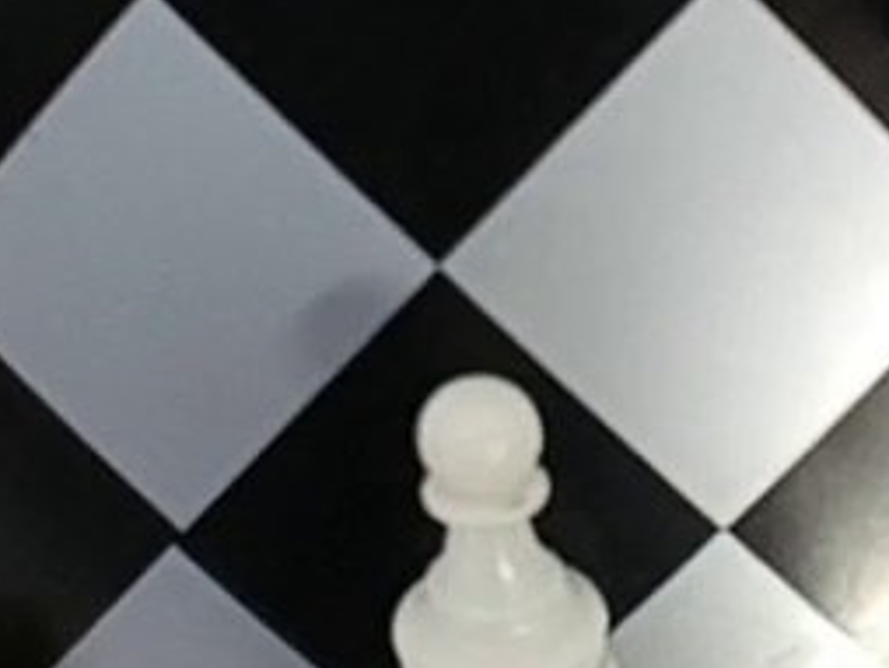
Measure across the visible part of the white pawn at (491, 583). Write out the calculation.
Physical size ≈ 1.2 cm
Opposite edges: (398, 611), (563, 563)
Apparent size = √((563 - 398)² + (611 - 563)²) = 172 px
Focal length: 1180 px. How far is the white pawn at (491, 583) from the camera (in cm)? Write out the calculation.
Depth = focal length × physical size / apparent size = 1180 × 1.2 / 172 = 8.2 cm
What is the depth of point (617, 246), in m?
0.090
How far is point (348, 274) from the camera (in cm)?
9.1
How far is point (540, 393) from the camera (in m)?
0.091
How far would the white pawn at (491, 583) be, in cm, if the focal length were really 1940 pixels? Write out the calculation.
Depth = focal length × physical size / apparent size = 1940 × 1.2 / 172 = 13.5 cm
